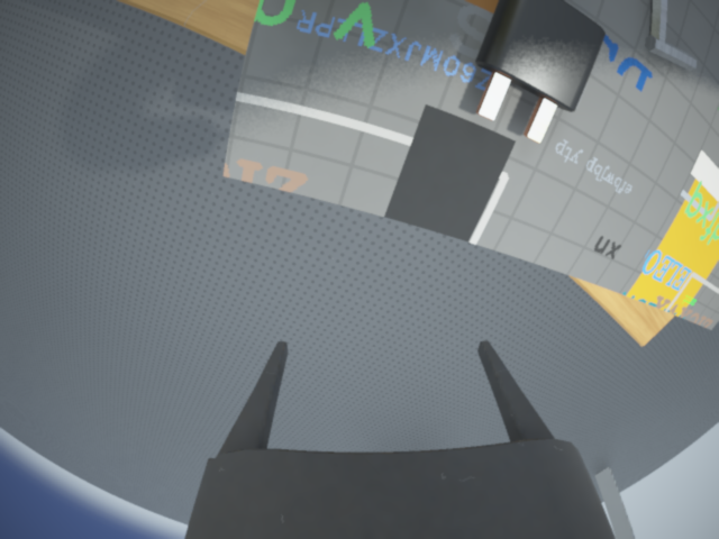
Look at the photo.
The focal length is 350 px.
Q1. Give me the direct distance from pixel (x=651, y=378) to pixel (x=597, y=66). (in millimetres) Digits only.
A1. 1981

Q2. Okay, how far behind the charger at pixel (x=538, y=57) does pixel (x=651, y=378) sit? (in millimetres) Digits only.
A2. 1222

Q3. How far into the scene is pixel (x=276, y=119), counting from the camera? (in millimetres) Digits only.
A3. 124

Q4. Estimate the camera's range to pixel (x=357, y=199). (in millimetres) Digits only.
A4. 143

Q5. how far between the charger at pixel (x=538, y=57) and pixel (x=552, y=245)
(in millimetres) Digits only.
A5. 93

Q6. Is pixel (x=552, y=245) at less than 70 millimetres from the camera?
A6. no

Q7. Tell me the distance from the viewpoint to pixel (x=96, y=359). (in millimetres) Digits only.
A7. 1187

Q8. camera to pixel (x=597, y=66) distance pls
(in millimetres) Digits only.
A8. 106

